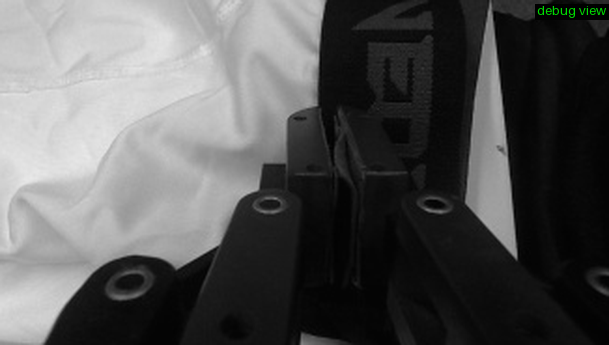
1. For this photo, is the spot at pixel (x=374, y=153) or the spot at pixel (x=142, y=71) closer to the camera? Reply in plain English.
Of the spot at pixel (x=374, y=153) and the spot at pixel (x=142, y=71), the camera is closer to the spot at pixel (x=374, y=153).
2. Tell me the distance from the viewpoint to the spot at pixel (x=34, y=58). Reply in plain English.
The photo places the spot at pixel (x=34, y=58) at a depth of 142mm.
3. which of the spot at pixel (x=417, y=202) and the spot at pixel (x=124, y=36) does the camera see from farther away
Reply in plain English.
Of the two, the spot at pixel (x=417, y=202) and the spot at pixel (x=124, y=36), the farther is the spot at pixel (x=124, y=36).
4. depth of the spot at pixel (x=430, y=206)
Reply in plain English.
In this image, the depth of the spot at pixel (x=430, y=206) is roughly 75mm.
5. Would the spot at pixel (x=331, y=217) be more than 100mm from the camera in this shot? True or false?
false
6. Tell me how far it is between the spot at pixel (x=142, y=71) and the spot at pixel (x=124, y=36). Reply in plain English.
The distance separating the spot at pixel (x=142, y=71) and the spot at pixel (x=124, y=36) is roughly 20mm.
